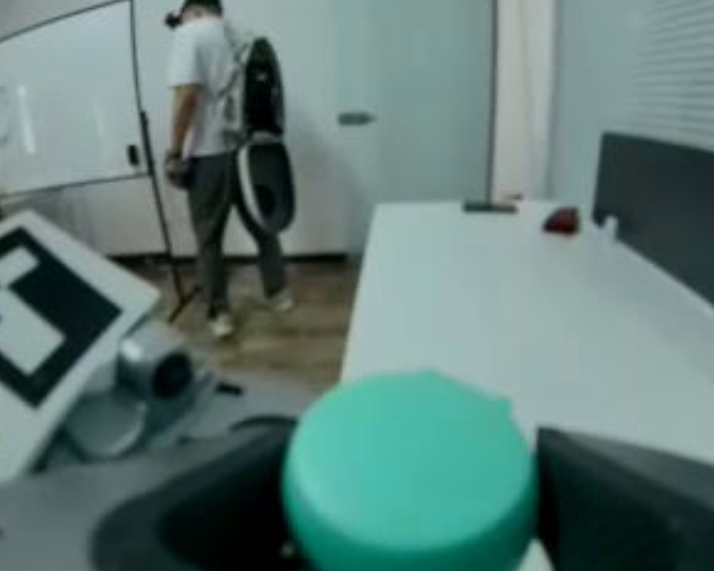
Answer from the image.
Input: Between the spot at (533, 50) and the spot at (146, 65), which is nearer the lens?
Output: spot at (533, 50)
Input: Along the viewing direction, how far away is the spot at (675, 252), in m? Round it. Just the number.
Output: 0.5
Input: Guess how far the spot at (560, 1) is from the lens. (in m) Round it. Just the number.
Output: 0.9
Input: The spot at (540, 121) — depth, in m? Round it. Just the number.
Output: 1.9
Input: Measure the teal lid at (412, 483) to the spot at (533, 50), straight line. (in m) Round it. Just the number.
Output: 2.3
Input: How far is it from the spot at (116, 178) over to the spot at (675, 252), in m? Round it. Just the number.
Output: 2.4
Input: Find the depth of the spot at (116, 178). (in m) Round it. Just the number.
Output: 1.9
